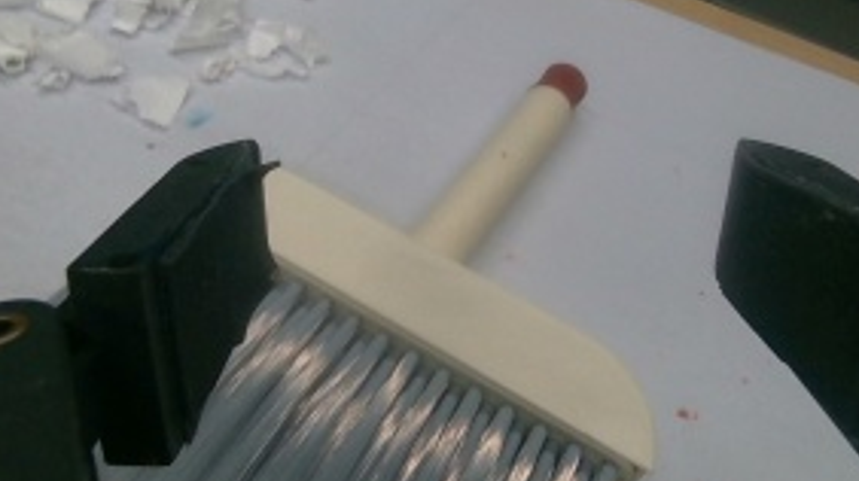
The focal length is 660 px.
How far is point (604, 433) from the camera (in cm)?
17.4
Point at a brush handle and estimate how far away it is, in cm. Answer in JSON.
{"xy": [458, 223], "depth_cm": 22.3}
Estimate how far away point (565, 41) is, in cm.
36.9
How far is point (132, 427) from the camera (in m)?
0.069
